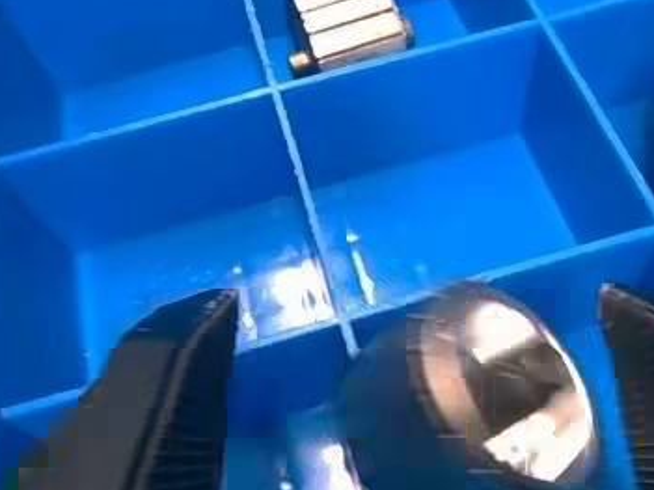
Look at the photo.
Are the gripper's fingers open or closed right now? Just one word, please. Open
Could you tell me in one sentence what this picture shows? Dark gripper fingers reach over a blue divided tray, with a blurry, shiny rounded metallic object between them and a small silvery ribbed object in a compartment at the top.
I'm checking: the surface at [73, 285] further than 20 centimetres from the camera? (Y/N) N
Given 4 centimetres, is the surface at [628, 403] nearer the camera than that? (Y/N) N
Range to the surface at [272, 448]? Use centimeters. No need to be exact. Answer in a sentence. In camera coordinates, the surface at [272, 448] has a depth of 13 centimetres.
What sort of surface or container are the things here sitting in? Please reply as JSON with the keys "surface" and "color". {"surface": "tray divided into compartments", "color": "blue"}
Is the spot at [487, 377] located more distant from the camera compared to the surface at [556, 131]? (Y/N) N
